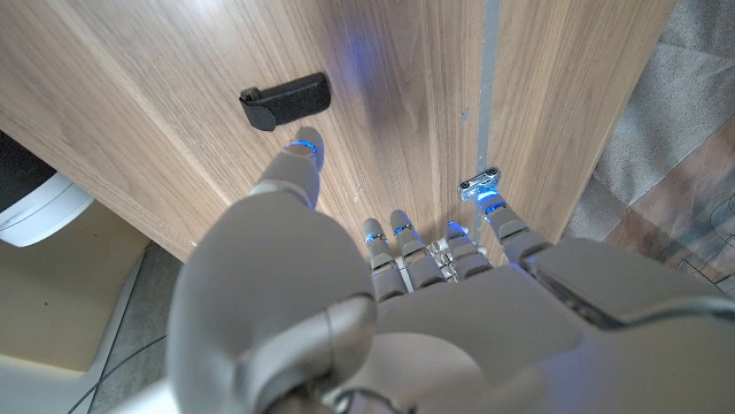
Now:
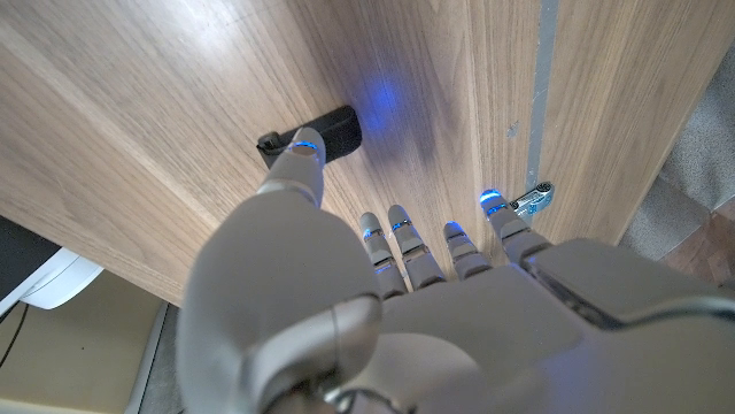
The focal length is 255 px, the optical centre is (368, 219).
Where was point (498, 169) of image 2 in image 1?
[452, 150]
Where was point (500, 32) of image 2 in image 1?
[451, 27]
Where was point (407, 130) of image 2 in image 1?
[371, 102]
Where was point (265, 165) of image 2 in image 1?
[246, 116]
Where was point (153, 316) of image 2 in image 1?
[122, 280]
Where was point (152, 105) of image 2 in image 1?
[149, 48]
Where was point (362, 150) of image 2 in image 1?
[330, 111]
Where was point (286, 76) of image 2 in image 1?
[268, 39]
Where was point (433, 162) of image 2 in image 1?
[395, 135]
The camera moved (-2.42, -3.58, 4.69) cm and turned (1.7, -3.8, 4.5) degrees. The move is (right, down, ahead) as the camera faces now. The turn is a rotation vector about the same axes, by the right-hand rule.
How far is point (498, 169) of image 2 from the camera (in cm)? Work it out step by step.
Same point in image 1: (452, 150)
Lens distortion: small
Corrected for the turn = (452, 150) rotated by (-1.7, 3.8, -4.5) degrees = (465, 149)
Shift in x = 465 - 498 = -33 px
Pixels from centre = 465 - 368 = 97 px
Depth = (focal length * move right - pixels from centre * move ahead) / shift = (255 * (-2.42) - 97 * 4.69) / (-33) = (-617.1 - 454.93) / (-33) = -1072.03 / (-33) = 32.5 cm
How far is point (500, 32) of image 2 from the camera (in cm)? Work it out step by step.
Same point in image 1: (451, 27)
Lens distortion: small, but non-square pixels can throw off triangulation
Depth: about 22.2 cm
